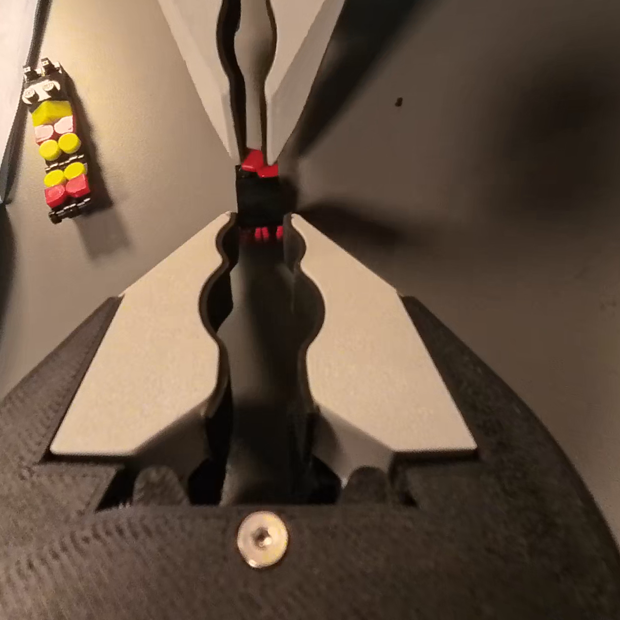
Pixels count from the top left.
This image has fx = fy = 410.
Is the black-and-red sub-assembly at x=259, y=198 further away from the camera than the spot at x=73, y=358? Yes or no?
Yes
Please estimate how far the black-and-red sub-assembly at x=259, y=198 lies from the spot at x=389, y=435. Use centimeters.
Approximately 9.8 cm
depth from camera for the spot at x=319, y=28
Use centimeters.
Approximately 11.1 cm
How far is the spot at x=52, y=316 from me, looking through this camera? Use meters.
Approximately 0.143 m
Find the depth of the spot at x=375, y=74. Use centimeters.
Approximately 16.4 cm
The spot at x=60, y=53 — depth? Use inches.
Approximately 6.3 in
